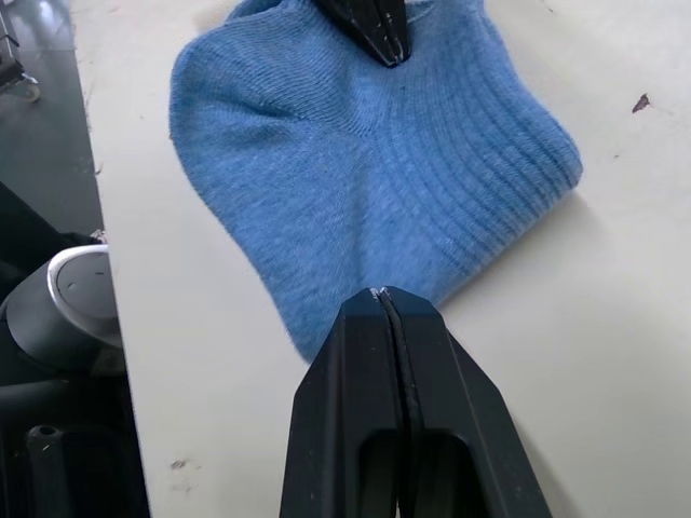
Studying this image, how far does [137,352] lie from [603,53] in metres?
0.167

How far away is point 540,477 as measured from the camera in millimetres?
88

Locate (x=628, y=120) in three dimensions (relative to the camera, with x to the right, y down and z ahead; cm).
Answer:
(7.9, -3.8, 11.6)

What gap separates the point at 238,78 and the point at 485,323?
94 mm

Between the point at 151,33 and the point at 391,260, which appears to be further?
the point at 151,33

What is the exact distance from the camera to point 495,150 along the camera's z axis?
98mm

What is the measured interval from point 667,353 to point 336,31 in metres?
0.127

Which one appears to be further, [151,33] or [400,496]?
[151,33]

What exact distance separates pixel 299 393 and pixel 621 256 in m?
0.086

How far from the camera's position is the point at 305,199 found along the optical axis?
0.112m

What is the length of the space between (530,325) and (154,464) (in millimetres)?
103

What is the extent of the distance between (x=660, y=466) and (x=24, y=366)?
0.331 m

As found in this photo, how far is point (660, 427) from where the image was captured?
87 millimetres

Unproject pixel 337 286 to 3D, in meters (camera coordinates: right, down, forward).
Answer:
(-0.002, 0.007, 0.102)

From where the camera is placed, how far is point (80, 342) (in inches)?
10.49

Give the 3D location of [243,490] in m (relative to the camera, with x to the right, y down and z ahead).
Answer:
(-0.025, 0.058, 0.103)

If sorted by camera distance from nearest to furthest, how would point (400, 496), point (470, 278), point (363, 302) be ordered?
point (400, 496) → point (363, 302) → point (470, 278)

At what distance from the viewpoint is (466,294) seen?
0.107m

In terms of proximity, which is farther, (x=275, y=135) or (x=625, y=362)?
(x=275, y=135)

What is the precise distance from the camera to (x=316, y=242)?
0.106m

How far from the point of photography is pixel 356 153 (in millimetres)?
121

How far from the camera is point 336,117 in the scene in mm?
125

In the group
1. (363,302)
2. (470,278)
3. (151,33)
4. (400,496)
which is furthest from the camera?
(151,33)
